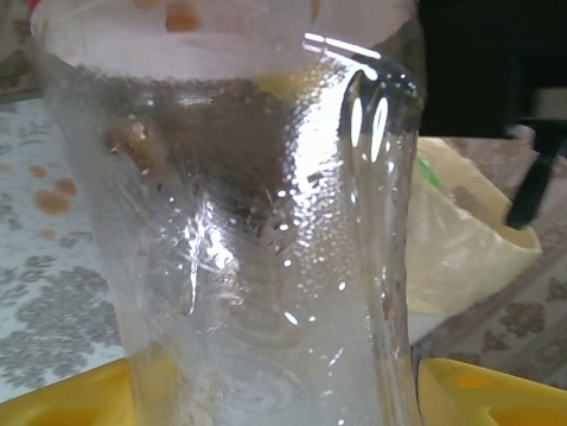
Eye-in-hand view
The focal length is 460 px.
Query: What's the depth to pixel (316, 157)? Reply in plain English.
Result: Roughly 0.068 m.
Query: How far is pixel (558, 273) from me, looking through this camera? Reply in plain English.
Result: 0.688 m or so.
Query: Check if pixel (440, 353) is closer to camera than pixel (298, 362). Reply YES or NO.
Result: NO
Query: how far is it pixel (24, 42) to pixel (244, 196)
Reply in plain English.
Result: They're about 0.718 m apart.
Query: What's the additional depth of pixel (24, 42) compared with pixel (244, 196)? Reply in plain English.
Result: Something like 0.577 m.
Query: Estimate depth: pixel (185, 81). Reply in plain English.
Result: I'd say 0.064 m.
